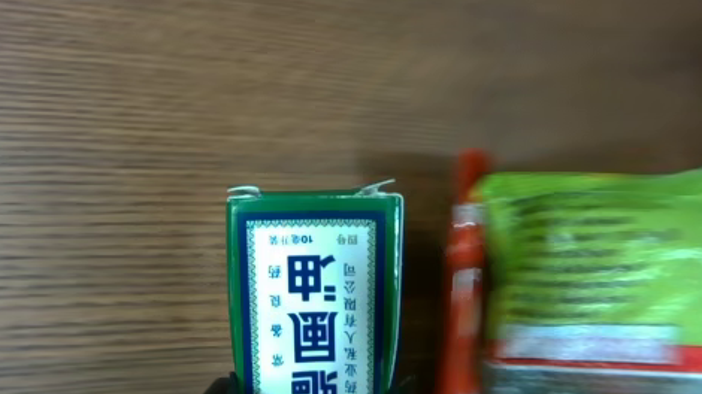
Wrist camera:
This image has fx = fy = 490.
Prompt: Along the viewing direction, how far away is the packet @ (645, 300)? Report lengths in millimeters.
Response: 155 millimeters from the camera.

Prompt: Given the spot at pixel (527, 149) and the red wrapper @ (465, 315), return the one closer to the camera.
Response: Going with the red wrapper @ (465, 315).

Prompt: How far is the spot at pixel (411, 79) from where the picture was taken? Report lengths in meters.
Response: The depth is 0.177 meters.

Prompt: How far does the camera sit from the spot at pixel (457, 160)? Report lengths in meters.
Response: 0.180 meters, roughly.

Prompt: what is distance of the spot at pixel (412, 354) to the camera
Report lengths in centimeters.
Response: Looks like 16.5 centimeters.

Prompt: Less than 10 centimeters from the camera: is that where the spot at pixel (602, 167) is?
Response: no

